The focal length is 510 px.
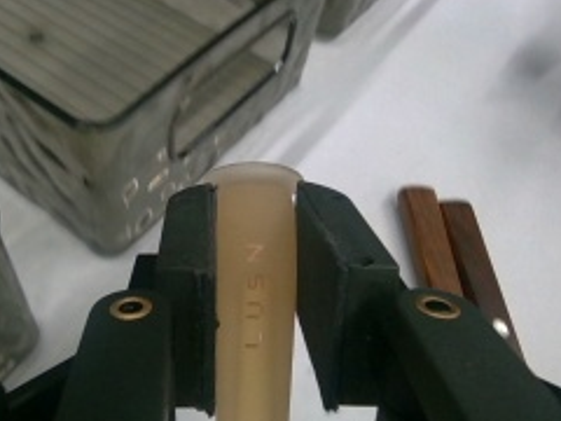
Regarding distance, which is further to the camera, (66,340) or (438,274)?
(438,274)

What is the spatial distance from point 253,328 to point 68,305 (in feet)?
0.398

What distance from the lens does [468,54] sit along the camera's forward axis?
12.84 inches

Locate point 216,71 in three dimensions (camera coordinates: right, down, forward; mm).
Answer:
(-23, -50, 178)

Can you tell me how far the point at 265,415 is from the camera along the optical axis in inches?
3.45

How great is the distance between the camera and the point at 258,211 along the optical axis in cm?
9.3

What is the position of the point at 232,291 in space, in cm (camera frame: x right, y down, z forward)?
(-0.9, 1.4, 8.9)

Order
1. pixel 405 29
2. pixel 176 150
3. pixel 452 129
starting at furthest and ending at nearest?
pixel 405 29 > pixel 452 129 > pixel 176 150

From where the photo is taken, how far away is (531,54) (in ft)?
1.110

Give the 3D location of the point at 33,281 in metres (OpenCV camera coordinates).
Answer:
(-0.095, 0.028, 0.185)

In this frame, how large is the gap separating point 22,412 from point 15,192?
0.171 m

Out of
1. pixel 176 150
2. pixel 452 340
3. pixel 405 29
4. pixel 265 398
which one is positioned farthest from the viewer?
pixel 405 29

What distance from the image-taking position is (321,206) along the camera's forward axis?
3.59 inches

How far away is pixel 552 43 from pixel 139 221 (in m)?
0.299

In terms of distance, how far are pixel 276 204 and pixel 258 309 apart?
0.064 ft

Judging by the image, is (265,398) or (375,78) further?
(375,78)

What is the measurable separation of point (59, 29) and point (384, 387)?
0.269 meters

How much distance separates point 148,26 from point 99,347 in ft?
0.855

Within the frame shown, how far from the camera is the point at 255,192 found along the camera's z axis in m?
0.094

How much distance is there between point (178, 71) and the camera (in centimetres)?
15.6

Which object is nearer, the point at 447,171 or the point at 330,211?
the point at 330,211

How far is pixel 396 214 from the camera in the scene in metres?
0.241

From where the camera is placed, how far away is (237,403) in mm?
87
